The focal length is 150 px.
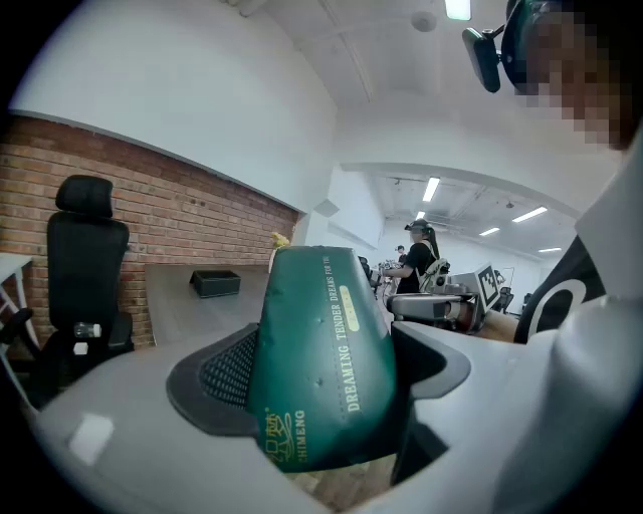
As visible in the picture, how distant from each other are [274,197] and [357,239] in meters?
2.649

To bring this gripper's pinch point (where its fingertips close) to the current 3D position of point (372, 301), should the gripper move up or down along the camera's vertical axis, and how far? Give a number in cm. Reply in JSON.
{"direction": "up", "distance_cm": 2.6}

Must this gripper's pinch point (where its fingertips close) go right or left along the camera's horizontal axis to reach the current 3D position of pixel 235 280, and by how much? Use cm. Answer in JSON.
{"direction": "left", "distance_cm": 44.2}

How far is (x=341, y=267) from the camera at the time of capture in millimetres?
104

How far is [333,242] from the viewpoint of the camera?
2779mm

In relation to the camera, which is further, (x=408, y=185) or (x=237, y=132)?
(x=408, y=185)

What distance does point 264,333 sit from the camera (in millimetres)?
70

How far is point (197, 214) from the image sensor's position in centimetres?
84.0

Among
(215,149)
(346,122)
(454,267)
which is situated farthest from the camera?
(454,267)

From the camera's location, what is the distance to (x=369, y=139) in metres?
1.463

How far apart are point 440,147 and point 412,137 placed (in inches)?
12.42

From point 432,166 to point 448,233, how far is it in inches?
190.85

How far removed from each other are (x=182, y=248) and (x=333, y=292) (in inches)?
46.63

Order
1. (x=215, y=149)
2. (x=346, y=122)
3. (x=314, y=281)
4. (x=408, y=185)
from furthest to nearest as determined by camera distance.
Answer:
1. (x=408, y=185)
2. (x=346, y=122)
3. (x=215, y=149)
4. (x=314, y=281)

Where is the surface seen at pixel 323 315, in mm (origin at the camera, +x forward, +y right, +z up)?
(76, 0, -32)

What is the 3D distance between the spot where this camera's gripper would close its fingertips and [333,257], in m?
0.052

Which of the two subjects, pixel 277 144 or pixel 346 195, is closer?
pixel 277 144

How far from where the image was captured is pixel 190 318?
399 millimetres

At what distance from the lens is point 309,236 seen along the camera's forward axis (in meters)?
1.742

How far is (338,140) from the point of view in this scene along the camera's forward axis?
165.9 cm

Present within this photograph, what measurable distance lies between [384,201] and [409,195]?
909 mm

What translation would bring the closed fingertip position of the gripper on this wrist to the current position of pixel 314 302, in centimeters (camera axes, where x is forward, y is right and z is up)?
(-2.7, -1.3, 2.7)

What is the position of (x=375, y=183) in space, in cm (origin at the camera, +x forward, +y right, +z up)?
(348.6, 130.3, 182.0)

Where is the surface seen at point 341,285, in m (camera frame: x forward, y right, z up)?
(0.093, 0.011, -0.019)

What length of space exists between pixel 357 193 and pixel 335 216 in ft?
3.068

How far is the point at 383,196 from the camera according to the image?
410.9cm

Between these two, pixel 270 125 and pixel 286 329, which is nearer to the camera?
pixel 286 329
